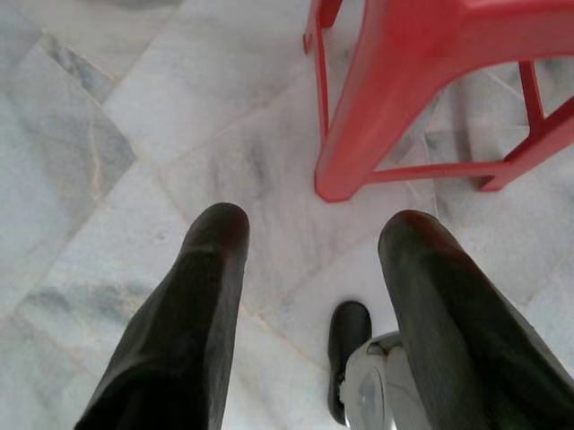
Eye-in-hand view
**Question:** Can you tell if the pale marble floor at (107,134) is more than 40 cm away from the camera? (yes/no)
**Answer:** Yes

**Question:** how about the red plastic stool at (394,99), is it farther than 10 cm from the camera
(yes/no)
**Answer:** Yes

**Question:** Pick the farther one: the spot at pixel (534,201) or the spot at pixel (397,230).
**Answer:** The spot at pixel (534,201) is the more distant one.

